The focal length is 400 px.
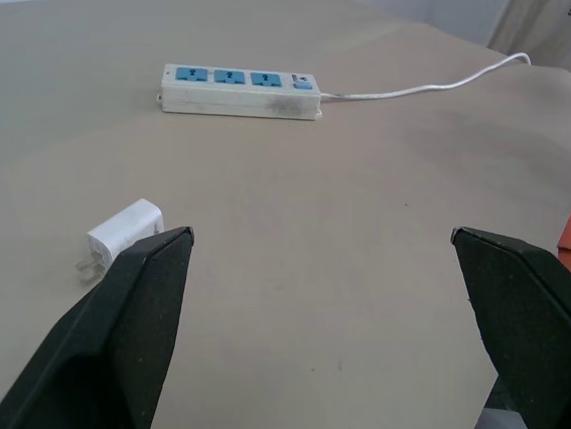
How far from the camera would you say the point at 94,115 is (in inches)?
15.40

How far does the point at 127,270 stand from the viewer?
0.071 meters

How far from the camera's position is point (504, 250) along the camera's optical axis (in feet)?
0.264

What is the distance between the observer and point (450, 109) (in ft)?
1.701

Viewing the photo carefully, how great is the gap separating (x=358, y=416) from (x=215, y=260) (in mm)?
134

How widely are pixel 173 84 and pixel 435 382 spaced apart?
34.1 cm

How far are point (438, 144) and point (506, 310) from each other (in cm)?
39.8

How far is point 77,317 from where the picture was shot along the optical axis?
2.45 inches

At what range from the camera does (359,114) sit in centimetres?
47.0

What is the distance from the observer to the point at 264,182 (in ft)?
1.150

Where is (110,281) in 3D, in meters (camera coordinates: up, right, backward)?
(-0.012, -0.030, -0.069)

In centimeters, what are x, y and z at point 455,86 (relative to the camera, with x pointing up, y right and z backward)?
(18.7, 24.8, -57.5)

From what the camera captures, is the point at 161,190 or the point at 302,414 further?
the point at 161,190

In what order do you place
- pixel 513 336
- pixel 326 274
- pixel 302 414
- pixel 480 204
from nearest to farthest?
1. pixel 513 336
2. pixel 302 414
3. pixel 326 274
4. pixel 480 204

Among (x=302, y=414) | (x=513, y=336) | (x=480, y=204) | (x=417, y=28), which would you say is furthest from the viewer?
(x=417, y=28)

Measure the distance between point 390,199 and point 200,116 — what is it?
0.692ft

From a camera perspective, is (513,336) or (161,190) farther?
(161,190)

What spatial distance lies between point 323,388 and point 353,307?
60mm

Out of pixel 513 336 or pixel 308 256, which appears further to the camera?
pixel 308 256

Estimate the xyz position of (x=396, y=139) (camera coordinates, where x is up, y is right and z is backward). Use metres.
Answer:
(0.083, 0.122, -0.439)

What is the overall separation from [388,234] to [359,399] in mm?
141

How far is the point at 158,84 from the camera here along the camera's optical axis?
455 millimetres

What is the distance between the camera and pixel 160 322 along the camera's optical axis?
7.7 cm
